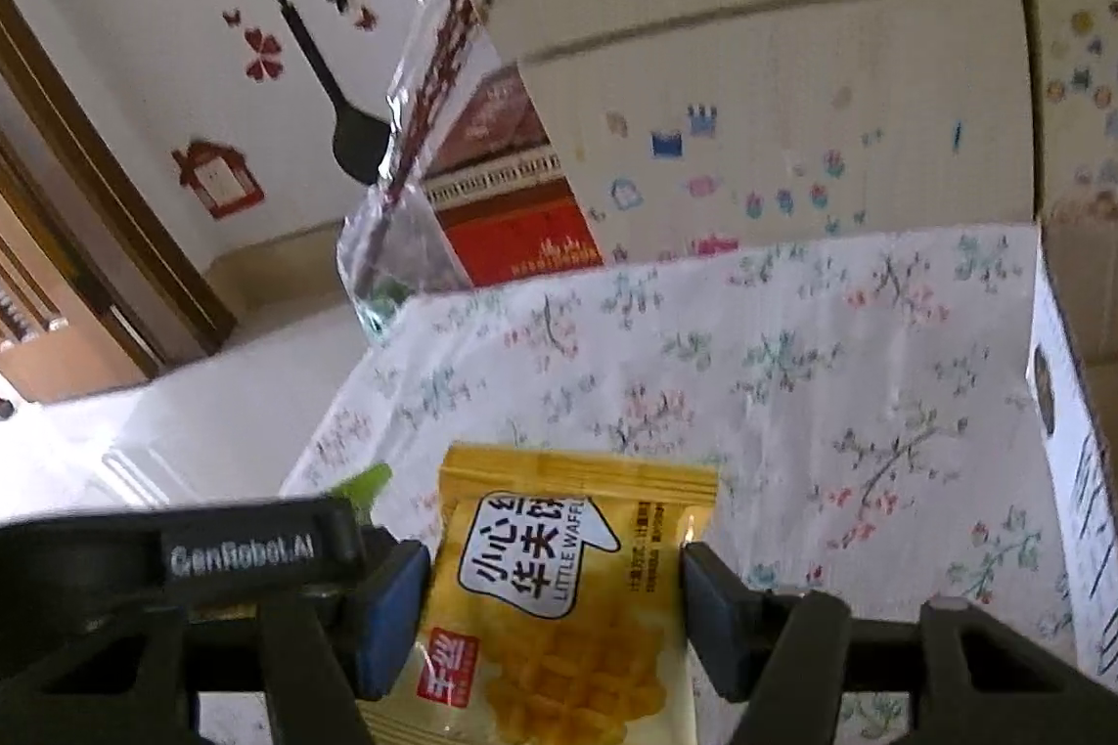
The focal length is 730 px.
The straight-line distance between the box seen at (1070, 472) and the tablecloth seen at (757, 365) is 0.162 m.
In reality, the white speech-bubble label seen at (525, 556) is 0.023 m wide.
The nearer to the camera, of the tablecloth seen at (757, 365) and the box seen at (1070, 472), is the box.
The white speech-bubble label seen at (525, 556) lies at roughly 0.129 m from the camera.
